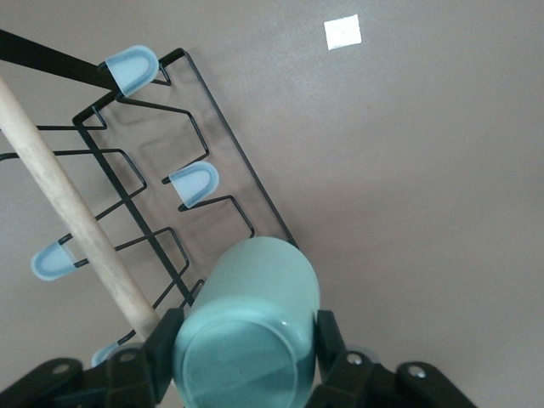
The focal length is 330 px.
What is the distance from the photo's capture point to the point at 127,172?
1.098 ft

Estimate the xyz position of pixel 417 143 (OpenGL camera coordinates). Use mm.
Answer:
(136, 59, -309)

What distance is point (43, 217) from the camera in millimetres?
351

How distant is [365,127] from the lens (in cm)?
31.0

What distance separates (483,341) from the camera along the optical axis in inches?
13.58

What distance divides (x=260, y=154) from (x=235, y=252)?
15.3 centimetres

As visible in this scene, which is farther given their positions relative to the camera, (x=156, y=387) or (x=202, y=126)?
(x=202, y=126)

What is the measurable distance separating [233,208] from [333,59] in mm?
171

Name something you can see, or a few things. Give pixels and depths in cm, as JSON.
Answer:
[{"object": "holder", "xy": [183, 171], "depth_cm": 17.7}, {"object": "green cup", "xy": [263, 280], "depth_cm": 15.0}]

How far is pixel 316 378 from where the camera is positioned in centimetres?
23.2

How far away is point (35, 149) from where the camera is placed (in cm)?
15.7

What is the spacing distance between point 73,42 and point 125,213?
0.172 metres

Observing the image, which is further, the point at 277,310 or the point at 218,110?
the point at 218,110

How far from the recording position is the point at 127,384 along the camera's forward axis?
9.9 cm

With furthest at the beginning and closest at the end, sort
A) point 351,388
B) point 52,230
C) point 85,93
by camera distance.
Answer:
1. point 52,230
2. point 85,93
3. point 351,388

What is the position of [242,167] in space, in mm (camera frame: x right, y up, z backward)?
(-31, 38, -326)

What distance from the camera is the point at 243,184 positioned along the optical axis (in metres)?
0.329

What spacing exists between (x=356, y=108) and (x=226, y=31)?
14.0 centimetres
